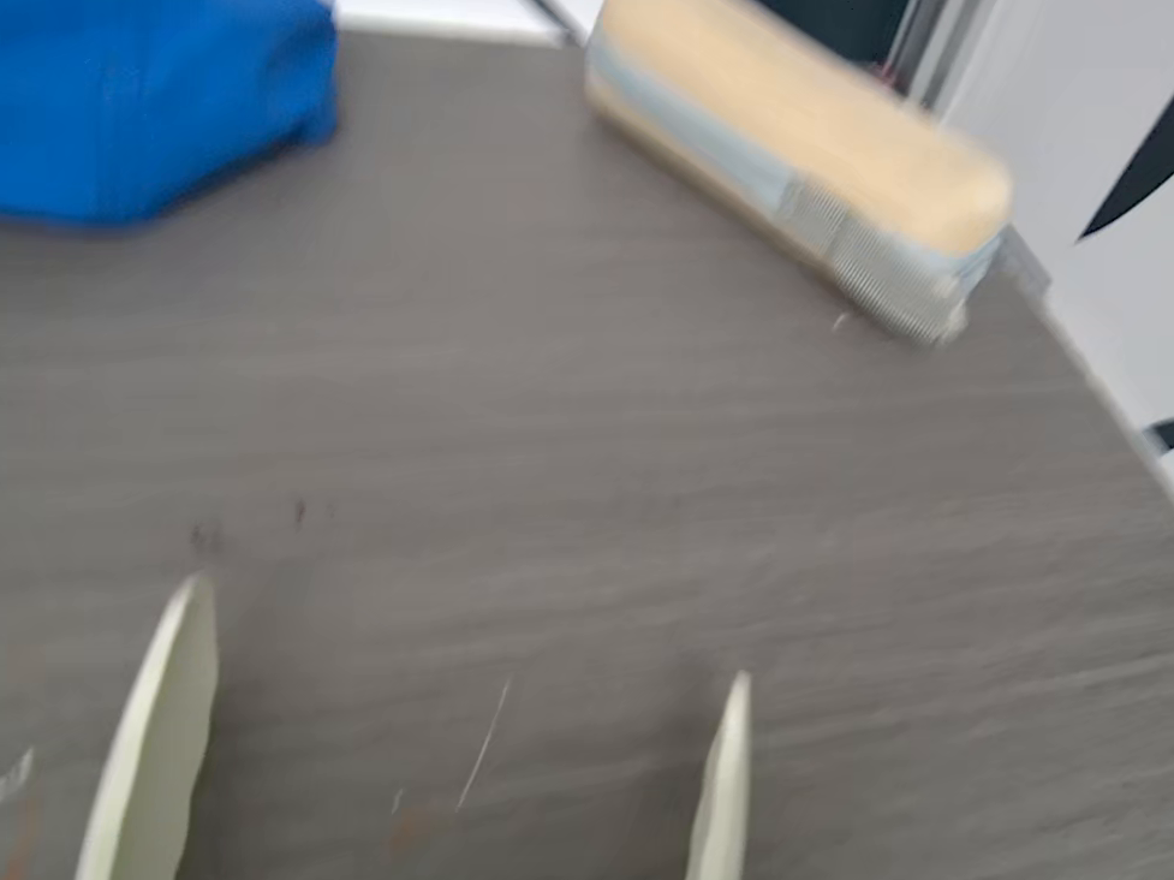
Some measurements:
If this photo were rotated 180 degrees, would the beige block at (x=805, y=148) end up right of centre?

no

Suppose a sheet of paper hides the photo's left half. Would most of the beige block at (x=805, y=148) be hidden?

no

